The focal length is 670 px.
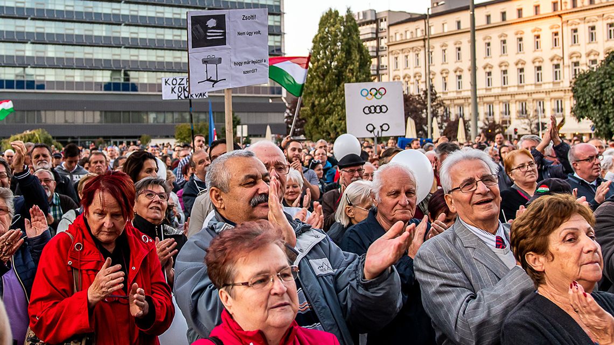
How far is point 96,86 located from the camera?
7806 centimetres

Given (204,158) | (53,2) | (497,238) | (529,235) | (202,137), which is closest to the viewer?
(529,235)

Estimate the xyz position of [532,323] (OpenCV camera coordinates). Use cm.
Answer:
(106, 71, 312)

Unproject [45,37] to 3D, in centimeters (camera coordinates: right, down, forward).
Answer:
(-2944, -1522, 7488)

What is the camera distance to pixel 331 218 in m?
6.84

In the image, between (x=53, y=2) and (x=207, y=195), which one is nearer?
(x=207, y=195)

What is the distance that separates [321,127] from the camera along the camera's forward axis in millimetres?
62875

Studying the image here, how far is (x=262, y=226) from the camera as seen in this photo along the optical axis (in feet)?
10.1

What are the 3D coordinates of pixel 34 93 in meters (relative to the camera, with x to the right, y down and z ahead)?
(-30.73, -8.88, 75.06)

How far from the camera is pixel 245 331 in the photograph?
113 inches

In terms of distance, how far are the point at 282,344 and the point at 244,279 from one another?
0.33m

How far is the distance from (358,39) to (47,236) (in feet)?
195

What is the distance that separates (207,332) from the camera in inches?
137

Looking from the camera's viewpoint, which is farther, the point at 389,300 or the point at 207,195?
the point at 207,195

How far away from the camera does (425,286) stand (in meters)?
3.76

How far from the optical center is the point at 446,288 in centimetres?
364

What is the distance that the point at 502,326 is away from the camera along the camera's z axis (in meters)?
3.23

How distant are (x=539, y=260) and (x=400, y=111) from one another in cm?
847

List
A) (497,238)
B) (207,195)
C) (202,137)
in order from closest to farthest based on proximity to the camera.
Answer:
1. (497,238)
2. (207,195)
3. (202,137)

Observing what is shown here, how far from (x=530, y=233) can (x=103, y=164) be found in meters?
7.79

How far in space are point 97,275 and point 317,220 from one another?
5.10 feet

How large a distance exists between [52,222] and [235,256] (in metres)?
4.08

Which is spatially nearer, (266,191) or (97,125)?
(266,191)
